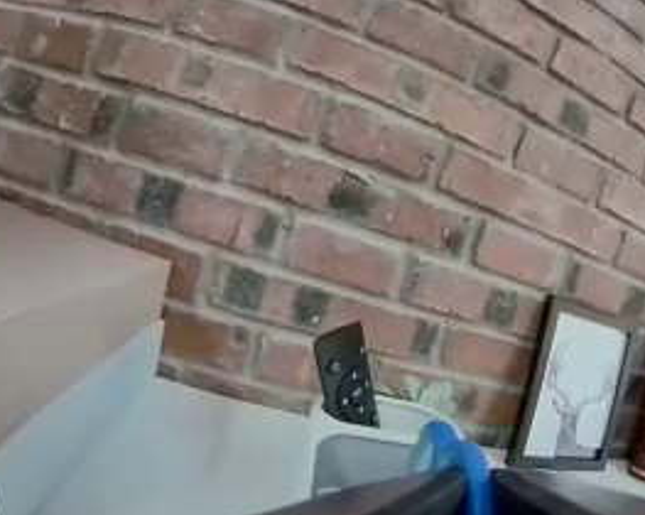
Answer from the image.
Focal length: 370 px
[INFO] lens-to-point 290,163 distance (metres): 0.364
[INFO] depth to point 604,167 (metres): 0.340
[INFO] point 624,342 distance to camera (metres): 0.350
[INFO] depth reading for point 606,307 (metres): 0.360
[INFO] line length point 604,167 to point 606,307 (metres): 0.179
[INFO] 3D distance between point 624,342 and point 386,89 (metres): 0.416
